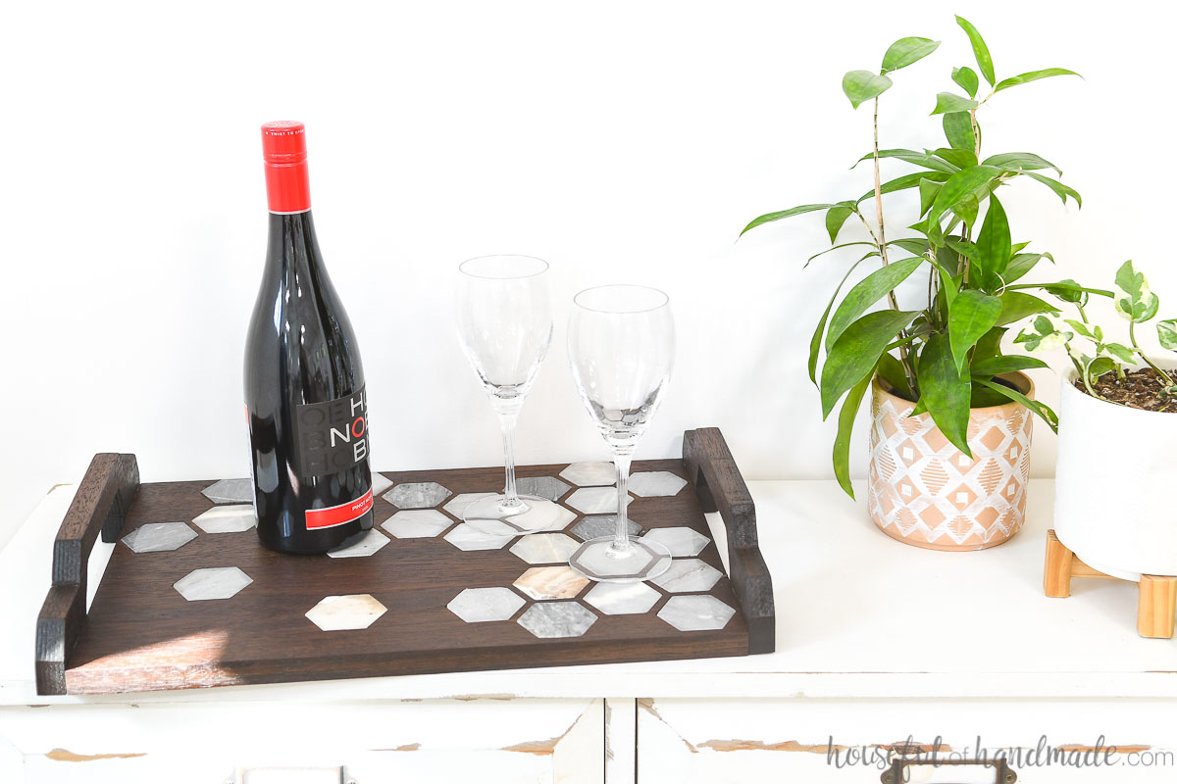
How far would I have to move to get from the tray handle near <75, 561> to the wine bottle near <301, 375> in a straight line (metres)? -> 0.198 m
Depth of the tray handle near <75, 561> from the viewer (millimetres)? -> 1097 mm
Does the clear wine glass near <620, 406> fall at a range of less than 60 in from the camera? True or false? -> True
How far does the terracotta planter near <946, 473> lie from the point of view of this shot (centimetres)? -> 119.4 cm
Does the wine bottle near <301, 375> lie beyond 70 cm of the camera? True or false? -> True
